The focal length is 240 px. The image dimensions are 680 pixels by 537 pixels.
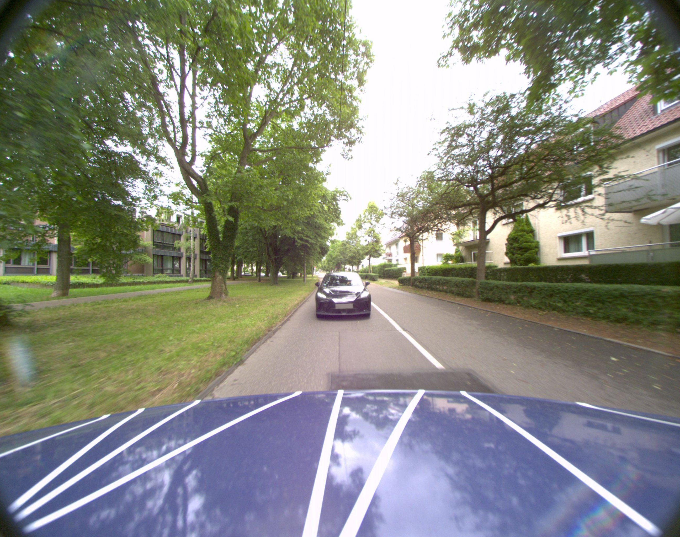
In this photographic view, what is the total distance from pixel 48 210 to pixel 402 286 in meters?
21.7

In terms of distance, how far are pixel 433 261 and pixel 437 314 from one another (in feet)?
77.7

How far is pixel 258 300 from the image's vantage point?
1290cm

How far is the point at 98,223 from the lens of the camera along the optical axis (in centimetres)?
783

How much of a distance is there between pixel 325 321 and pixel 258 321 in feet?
6.99

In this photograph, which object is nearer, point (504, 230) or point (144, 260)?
point (504, 230)

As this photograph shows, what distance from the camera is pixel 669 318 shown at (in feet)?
15.8

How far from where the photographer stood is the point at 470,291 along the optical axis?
11133 millimetres

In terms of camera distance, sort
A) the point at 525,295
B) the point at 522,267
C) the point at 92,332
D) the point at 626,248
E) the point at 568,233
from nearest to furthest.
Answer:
the point at 92,332, the point at 525,295, the point at 626,248, the point at 568,233, the point at 522,267

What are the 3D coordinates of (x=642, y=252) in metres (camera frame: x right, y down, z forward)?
(12.95, -0.83, 10.29)

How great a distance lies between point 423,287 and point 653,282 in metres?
9.84

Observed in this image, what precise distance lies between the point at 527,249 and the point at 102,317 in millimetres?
21405

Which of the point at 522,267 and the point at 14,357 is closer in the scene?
the point at 14,357

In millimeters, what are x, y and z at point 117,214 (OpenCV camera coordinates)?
(-8094, -2041, 8625)

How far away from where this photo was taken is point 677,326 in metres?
4.71

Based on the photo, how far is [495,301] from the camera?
9.46 metres

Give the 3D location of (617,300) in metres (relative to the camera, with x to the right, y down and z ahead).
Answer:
(6.51, 0.68, 5.63)

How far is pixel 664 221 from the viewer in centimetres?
851

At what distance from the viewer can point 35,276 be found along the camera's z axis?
872 inches

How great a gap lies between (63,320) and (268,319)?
689 centimetres

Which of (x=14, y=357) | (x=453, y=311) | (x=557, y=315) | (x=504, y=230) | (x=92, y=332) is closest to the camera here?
(x=14, y=357)

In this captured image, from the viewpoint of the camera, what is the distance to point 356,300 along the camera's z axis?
8068mm

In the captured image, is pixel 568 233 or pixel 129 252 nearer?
pixel 129 252
